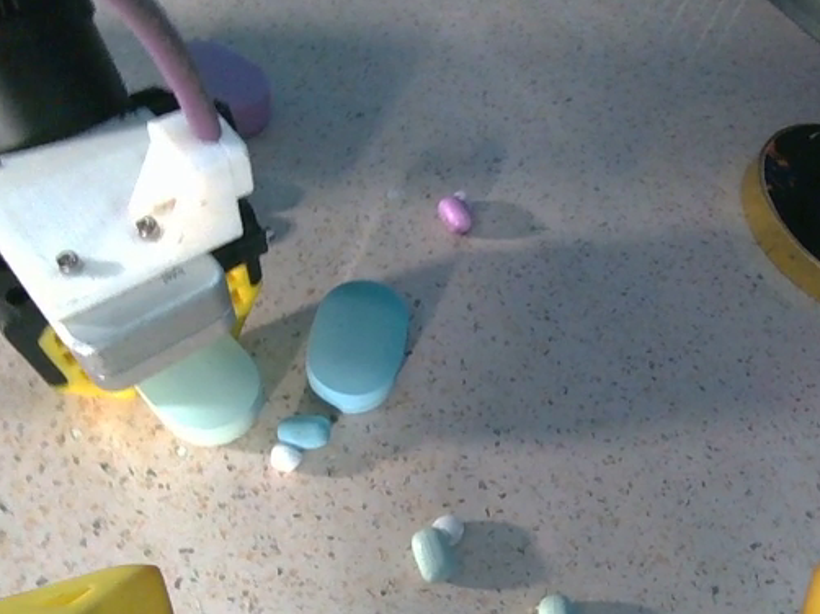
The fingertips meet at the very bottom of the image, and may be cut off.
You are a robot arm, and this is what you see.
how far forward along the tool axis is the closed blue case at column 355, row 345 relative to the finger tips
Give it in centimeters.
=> about 17.6 centimetres
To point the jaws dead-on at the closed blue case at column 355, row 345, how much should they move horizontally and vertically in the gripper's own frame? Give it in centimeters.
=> left by 5.3 centimetres; down by 4.2 centimetres
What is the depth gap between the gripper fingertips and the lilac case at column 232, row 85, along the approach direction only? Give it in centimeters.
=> about 29.4 centimetres
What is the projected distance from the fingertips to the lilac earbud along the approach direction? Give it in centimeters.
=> about 26.8 centimetres
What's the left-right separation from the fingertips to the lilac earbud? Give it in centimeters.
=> left by 1.3 centimetres
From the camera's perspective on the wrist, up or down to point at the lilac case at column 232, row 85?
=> up
